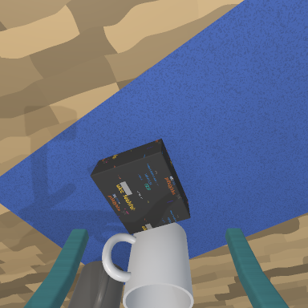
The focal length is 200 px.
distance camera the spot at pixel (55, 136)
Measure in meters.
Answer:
0.219 meters.
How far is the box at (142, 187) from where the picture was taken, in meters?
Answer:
0.206 meters.
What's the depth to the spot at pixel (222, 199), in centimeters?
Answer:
24.9 centimeters.
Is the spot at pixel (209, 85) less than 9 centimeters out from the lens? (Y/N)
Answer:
N.
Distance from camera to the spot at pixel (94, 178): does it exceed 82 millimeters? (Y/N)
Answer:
Y.
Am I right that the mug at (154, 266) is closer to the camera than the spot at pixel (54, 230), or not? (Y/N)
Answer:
Y.
